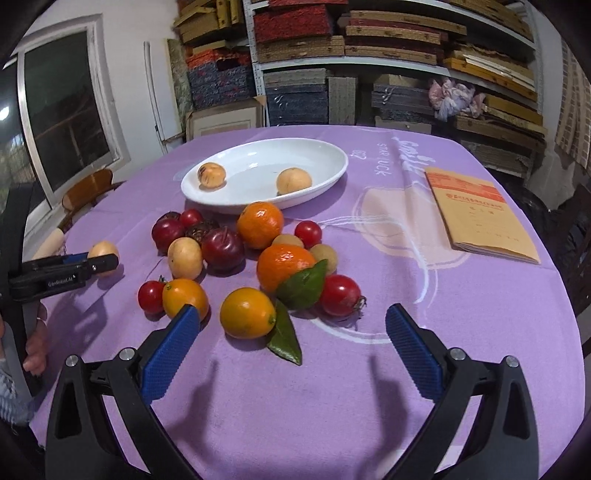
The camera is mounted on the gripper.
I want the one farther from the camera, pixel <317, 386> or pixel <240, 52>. pixel <240, 52>
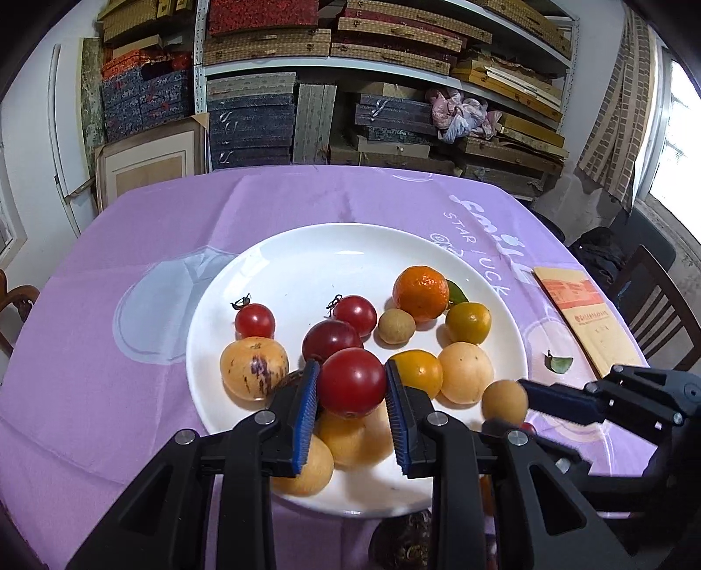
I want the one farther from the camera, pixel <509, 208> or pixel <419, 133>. pixel <419, 133>
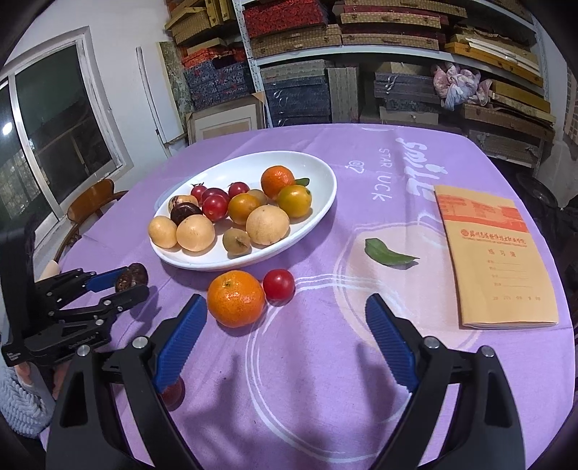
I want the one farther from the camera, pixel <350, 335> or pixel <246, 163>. pixel <246, 163>
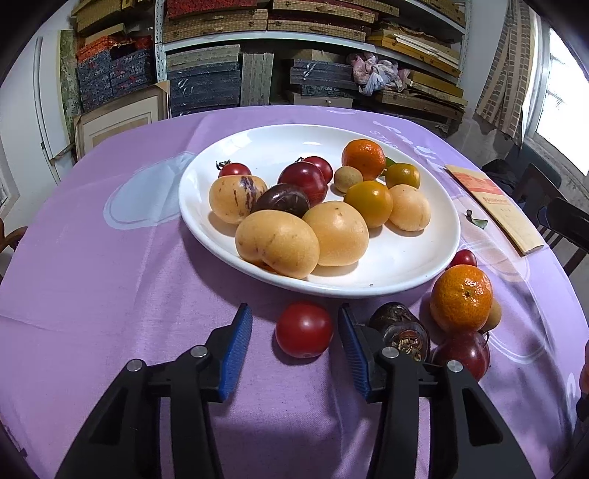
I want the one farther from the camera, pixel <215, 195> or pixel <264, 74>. pixel <264, 74>
